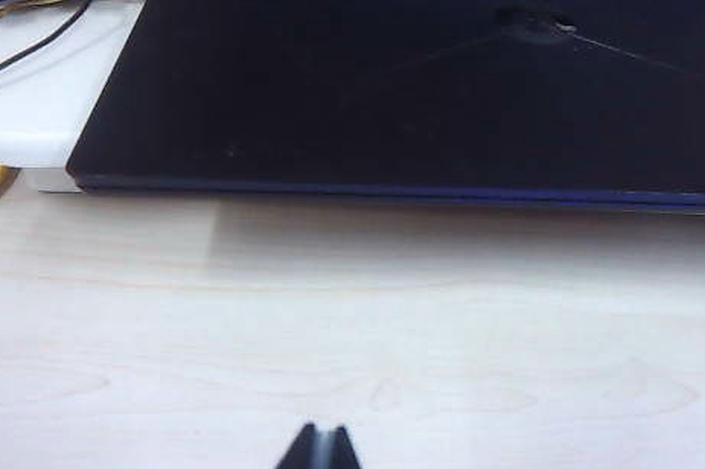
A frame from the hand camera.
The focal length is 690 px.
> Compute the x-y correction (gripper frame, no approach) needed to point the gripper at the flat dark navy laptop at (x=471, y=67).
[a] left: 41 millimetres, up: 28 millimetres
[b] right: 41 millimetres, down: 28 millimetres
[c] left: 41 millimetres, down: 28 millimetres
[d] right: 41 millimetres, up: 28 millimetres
[b]
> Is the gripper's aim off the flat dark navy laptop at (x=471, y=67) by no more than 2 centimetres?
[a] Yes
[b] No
[b]
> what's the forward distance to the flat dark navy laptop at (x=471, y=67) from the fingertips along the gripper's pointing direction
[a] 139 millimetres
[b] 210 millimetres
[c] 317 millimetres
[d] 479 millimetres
[b]
